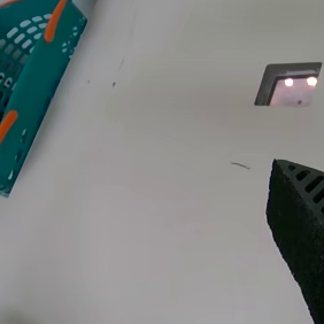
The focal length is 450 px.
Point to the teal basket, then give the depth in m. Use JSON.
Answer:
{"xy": [56, 78], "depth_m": 0.731}

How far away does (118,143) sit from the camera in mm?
590

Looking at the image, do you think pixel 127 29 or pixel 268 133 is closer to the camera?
pixel 268 133

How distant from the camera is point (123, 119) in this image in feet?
1.98

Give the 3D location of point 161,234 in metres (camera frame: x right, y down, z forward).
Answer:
(-0.001, 0.080, 0.489)

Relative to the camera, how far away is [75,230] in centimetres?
56.9

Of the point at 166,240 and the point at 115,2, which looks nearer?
the point at 166,240

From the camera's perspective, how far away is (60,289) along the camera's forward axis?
54.1 centimetres

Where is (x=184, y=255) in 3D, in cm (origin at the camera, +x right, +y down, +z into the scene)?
(2.3, 9.6, 46.1)

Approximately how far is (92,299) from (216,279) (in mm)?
158

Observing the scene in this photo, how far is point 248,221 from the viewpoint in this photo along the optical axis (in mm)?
437

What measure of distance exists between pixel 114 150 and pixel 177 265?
0.637 ft

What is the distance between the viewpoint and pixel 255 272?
0.41m

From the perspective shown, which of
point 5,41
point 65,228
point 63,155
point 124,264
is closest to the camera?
point 124,264

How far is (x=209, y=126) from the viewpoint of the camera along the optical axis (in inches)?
20.20

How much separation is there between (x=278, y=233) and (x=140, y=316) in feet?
1.26

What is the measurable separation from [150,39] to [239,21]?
14.1 centimetres

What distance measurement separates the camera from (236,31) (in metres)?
0.55
